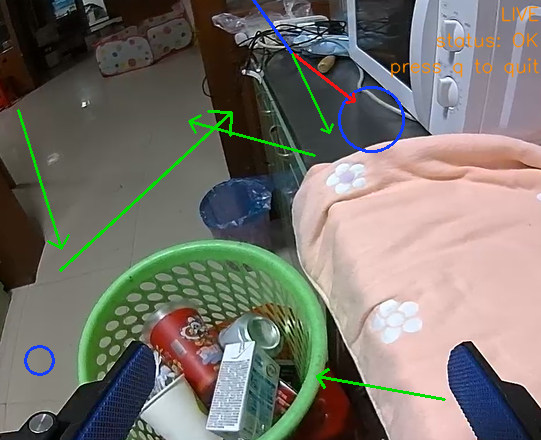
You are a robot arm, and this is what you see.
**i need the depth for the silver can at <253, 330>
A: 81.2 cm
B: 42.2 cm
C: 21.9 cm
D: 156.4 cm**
B

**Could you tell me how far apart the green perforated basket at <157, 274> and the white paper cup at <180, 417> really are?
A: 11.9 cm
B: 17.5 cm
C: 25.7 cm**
B

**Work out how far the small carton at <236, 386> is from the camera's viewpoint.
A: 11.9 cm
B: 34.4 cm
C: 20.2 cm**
B

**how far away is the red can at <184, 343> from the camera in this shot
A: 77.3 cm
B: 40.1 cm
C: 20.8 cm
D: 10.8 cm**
B

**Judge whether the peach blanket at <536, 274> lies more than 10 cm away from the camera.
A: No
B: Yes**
B

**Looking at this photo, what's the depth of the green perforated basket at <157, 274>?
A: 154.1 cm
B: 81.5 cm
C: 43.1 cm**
C

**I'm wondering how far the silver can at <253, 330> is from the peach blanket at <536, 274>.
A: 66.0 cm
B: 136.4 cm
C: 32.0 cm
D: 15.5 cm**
C

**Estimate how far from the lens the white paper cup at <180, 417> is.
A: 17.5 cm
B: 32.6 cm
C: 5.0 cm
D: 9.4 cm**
B

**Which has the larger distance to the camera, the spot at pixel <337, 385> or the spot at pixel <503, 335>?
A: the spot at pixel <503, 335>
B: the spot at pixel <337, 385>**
B

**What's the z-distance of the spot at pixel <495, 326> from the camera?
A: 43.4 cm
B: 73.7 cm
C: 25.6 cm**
C

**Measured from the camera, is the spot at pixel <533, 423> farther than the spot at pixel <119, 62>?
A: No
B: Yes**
A

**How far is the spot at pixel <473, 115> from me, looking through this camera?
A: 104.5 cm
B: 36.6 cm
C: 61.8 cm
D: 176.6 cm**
B

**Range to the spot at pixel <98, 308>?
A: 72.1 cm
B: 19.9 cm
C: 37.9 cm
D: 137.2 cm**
C

